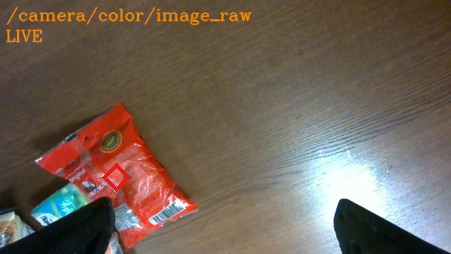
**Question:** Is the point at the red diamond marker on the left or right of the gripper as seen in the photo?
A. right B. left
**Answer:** B

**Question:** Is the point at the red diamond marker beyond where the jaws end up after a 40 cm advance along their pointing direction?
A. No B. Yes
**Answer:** A

